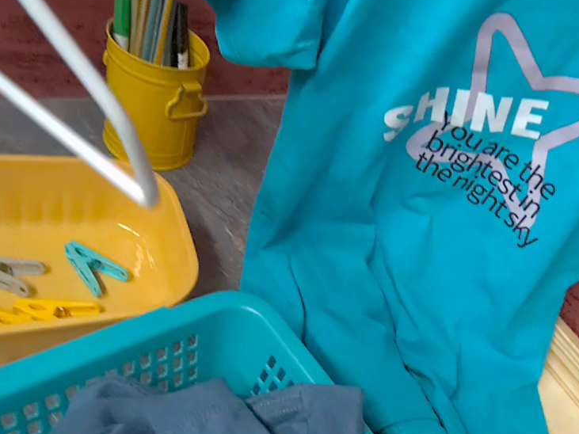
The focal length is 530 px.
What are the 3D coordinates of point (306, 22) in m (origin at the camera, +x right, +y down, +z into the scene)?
(0.015, -0.116, 0.365)

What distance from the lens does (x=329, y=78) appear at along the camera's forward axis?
1.319ft

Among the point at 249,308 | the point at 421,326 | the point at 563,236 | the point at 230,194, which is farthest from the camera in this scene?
the point at 230,194

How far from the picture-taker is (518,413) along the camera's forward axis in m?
0.47

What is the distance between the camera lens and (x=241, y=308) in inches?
14.47

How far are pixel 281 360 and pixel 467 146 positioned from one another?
0.778ft

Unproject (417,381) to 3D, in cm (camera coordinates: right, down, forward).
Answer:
(10.7, 12.8, 42.2)

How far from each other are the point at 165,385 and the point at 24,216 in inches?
8.67

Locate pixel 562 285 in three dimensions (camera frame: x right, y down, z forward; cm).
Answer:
(26.6, 6.1, 47.7)

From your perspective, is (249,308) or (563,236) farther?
(563,236)

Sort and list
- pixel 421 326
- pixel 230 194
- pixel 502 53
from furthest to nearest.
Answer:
pixel 230 194 → pixel 421 326 → pixel 502 53

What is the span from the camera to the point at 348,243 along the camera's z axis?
0.50 meters

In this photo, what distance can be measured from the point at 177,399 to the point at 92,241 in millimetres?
249

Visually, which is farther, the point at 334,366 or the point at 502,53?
the point at 334,366

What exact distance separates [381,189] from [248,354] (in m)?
0.20

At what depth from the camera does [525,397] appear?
48.7 centimetres

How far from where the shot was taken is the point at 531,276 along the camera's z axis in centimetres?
46.3

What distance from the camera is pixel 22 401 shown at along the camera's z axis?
0.30 meters

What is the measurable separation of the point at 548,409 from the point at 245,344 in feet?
1.09

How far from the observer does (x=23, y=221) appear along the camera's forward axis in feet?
1.65

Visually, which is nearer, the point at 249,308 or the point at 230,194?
the point at 249,308

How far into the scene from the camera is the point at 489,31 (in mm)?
383

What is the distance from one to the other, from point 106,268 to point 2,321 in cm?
8.8
